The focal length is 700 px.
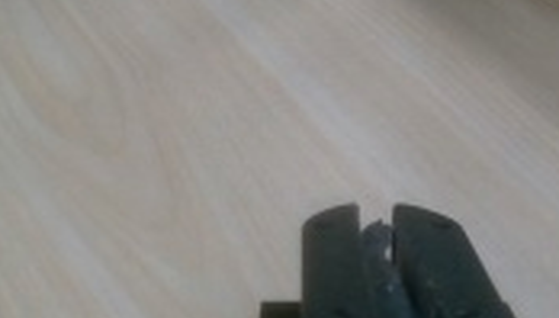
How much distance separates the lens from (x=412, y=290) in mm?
85

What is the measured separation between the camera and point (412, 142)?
181 mm

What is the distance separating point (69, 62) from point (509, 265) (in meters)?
0.141

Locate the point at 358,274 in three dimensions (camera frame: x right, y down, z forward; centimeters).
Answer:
(1.0, 1.4, 8.4)

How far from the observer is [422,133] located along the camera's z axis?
0.596 feet

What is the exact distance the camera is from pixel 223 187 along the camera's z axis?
0.597 ft

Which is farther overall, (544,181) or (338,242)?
(544,181)

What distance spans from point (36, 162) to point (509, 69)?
0.132 m

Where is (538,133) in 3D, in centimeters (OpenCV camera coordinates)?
(6.6, -0.6, 17.6)

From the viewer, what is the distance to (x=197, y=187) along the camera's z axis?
0.183 meters

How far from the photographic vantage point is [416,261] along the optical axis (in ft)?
0.283

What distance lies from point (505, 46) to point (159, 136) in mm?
99

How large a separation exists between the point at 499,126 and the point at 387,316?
108 mm

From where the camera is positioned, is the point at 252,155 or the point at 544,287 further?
the point at 252,155

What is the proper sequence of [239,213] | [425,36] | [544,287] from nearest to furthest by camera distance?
[544,287] < [239,213] < [425,36]

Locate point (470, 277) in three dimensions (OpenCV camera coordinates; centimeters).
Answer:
(2.3, 1.4, 8.2)

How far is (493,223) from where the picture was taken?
0.164m

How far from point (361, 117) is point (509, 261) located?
0.055 meters

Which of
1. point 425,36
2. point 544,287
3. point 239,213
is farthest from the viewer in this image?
point 425,36

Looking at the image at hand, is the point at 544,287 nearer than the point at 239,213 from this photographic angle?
Yes

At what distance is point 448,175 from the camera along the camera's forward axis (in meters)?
0.174

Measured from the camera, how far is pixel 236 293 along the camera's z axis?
0.164 m

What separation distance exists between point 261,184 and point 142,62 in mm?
59
